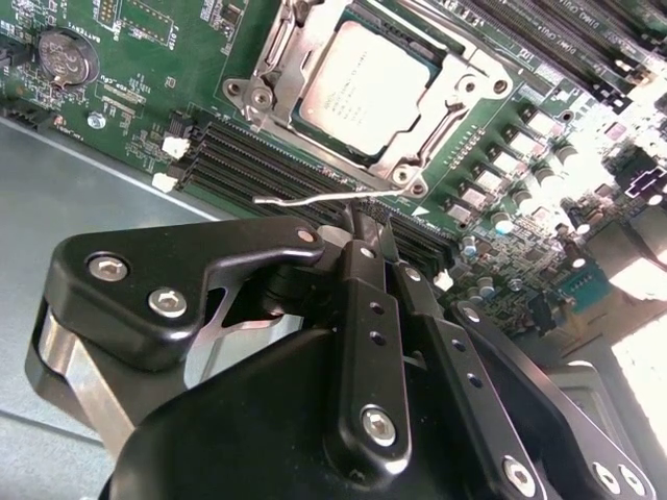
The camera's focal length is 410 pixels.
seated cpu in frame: Y.
